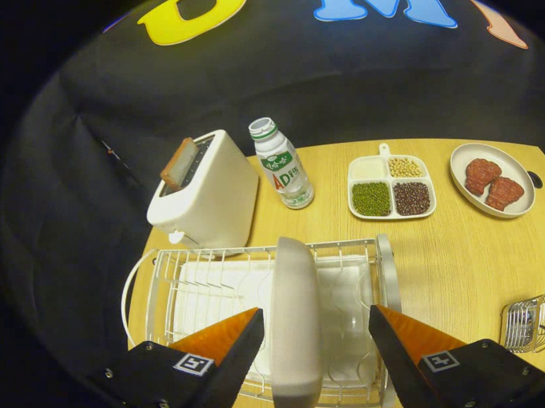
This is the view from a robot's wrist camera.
[request] Let me know the depth of the spot at pixel 412,296. No need to be exact.
[reply] 23 cm.
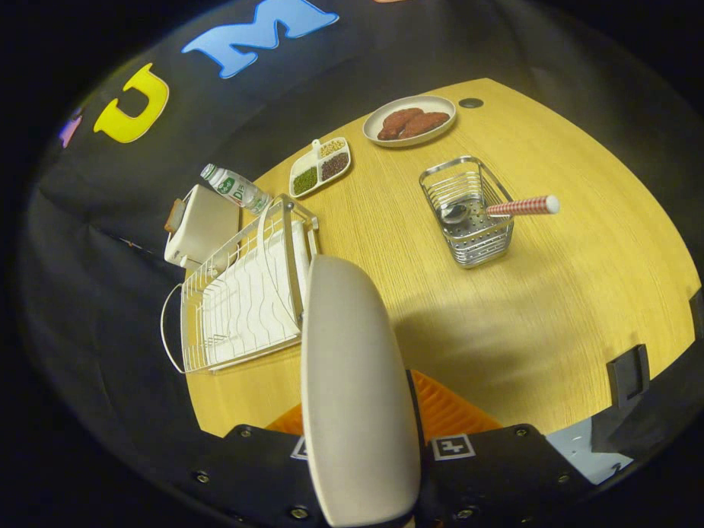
[request] Let me know the depth of the spot at pixel 339,198. No need to be exact.
[reply] 46 cm.
